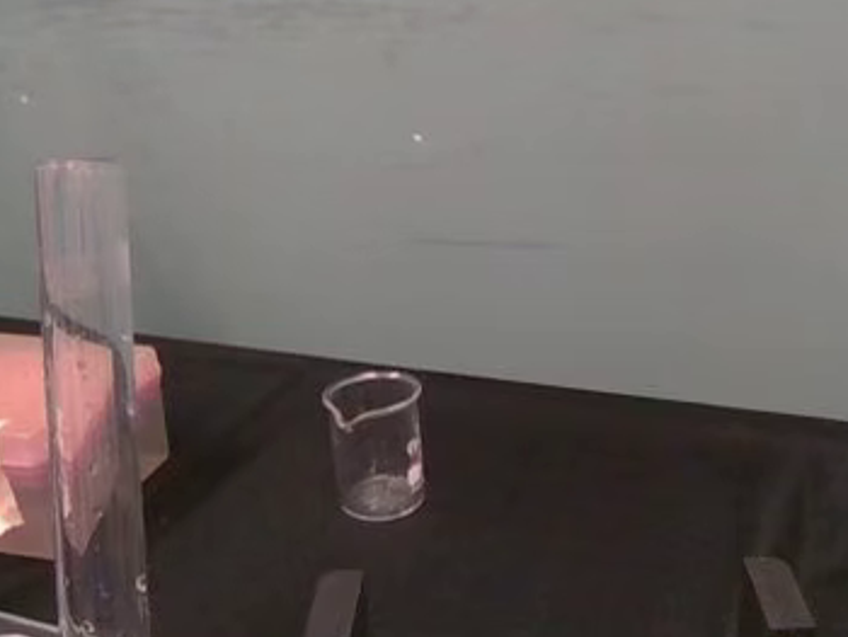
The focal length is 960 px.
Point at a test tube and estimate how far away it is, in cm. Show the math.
Position in the image: (88, 517)
Edges: (52, 471), (137, 466)
Span in the image = sqrt((137 - 52)^2 + (471 - 466)^2) = 85 px
True span: about 1.9 cm
Depth = focal length * true span / span in the image = 960 * 1.9 / 85 = 21.5 cm
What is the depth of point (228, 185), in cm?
86.6
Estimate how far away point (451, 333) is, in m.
0.84
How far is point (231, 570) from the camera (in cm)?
36.2
